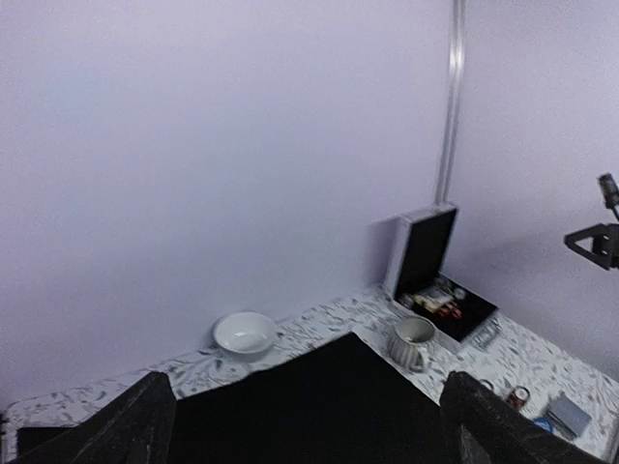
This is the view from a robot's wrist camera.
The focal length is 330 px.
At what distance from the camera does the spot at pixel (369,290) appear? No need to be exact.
83 cm
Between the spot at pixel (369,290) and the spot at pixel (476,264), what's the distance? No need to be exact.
34 cm
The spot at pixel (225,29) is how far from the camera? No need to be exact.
43 cm
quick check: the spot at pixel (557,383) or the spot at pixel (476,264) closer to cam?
the spot at pixel (557,383)
